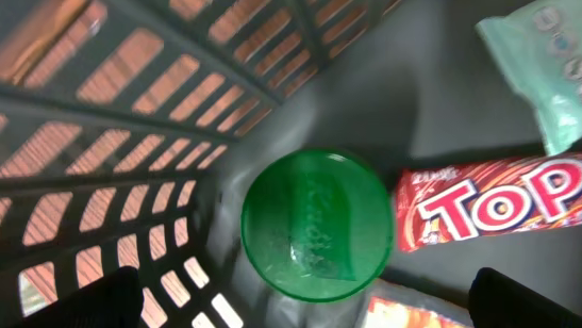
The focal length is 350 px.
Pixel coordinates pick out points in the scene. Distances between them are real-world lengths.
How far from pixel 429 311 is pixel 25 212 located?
199 millimetres

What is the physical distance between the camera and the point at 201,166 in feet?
0.696

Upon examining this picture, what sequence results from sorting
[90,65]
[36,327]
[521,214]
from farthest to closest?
1. [521,214]
2. [90,65]
3. [36,327]

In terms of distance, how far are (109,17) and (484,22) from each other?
0.196 m

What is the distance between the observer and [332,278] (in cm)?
14.2

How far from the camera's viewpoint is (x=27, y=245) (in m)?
0.126

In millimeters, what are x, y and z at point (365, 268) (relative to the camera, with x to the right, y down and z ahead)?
(30, 43, 140)

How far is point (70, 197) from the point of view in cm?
13.5

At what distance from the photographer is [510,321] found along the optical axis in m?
0.075

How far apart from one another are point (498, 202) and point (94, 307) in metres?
0.198

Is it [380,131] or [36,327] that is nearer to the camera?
[36,327]

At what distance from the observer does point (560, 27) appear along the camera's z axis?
0.589 feet

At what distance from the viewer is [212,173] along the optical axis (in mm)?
227

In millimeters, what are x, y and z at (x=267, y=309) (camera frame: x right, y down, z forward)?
(-16, 99, 235)

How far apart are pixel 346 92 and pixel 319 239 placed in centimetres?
11.0

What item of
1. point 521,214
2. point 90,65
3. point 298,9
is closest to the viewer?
point 90,65

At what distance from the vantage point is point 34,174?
0.110 meters

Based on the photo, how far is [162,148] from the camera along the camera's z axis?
15.7 cm

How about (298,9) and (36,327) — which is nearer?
(36,327)

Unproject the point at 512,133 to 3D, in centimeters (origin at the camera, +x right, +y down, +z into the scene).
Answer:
(13.4, -1.8, 20.3)

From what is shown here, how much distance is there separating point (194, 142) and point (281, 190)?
5.8cm

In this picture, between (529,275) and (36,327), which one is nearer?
(36,327)

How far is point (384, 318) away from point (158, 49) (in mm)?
179
